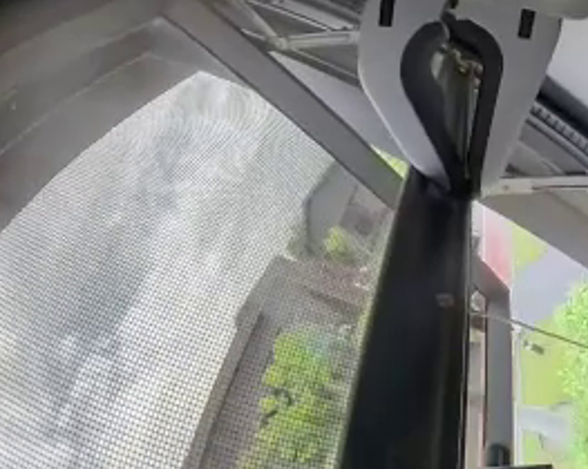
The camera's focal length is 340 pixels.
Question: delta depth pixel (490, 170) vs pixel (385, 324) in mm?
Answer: 32mm

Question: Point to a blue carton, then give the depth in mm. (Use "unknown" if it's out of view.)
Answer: unknown

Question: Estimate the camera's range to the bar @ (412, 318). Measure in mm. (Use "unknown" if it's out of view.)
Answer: 123mm

